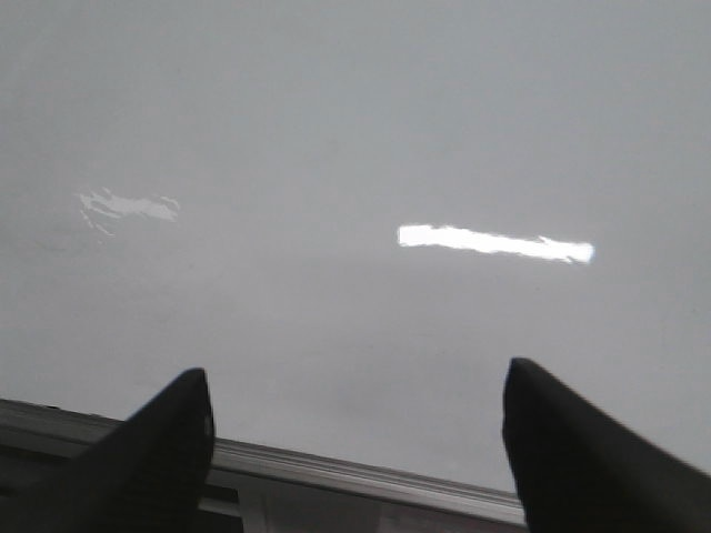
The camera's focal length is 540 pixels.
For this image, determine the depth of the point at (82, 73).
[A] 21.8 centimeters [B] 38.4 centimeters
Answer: [B]
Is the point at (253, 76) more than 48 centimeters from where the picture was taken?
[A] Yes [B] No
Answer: [B]
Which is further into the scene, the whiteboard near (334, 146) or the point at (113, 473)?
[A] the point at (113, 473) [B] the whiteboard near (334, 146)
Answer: [B]
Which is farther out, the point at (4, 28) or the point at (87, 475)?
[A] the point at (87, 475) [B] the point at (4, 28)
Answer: [B]
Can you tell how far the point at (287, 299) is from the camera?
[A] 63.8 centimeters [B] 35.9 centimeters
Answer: [B]
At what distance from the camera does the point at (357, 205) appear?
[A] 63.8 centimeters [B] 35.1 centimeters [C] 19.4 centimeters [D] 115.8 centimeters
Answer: [B]
